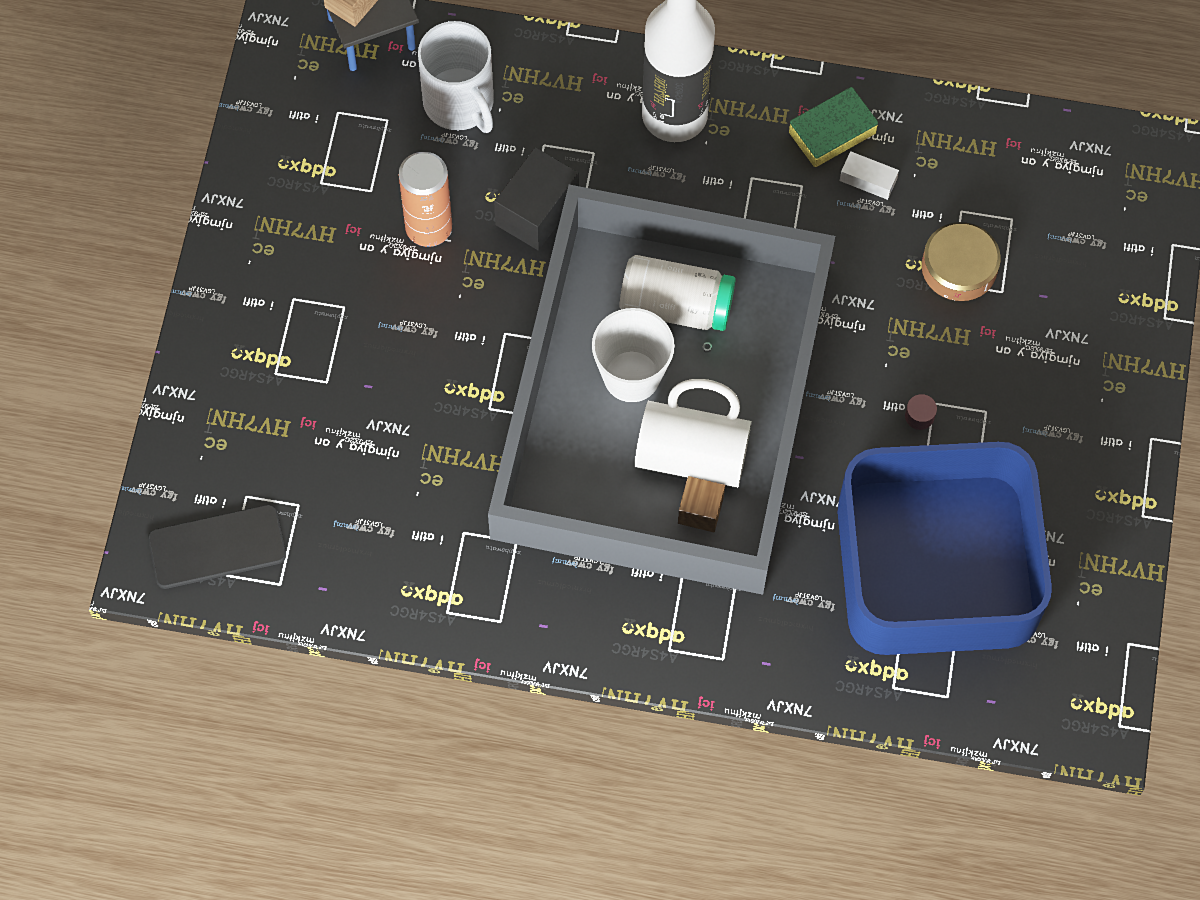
What's the distance to the bin seen at <943, 548> from the camera position (cm)? Round it.
around 309 cm
From where this photo was taken, how far away is the surface at <145, 172> (cm)? Round it.
around 409 cm
how far away is the bin seen at <943, 548> from the phone seen at <216, 546>
Answer in cm. Round it.
around 78 cm
The mug seen at <694, 438> or the surface at <173, 793>, which one's closer?
the mug seen at <694, 438>
What's the z-distance of the phone seen at <216, 546> from the camera (cm)? Round it.
around 308 cm
